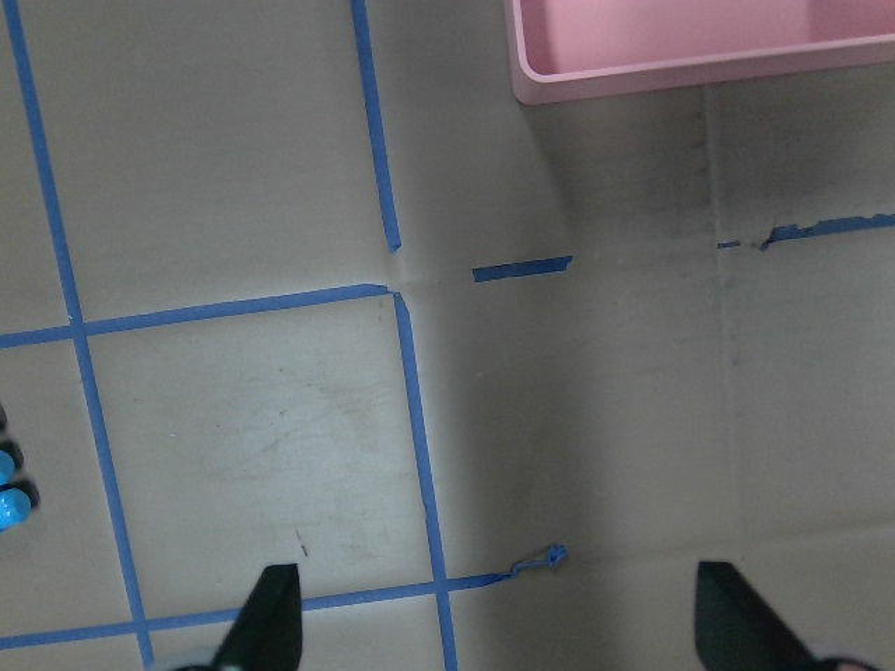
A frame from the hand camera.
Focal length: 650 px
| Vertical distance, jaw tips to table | 33cm. |
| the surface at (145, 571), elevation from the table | 0cm. |
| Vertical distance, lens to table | 48cm. |
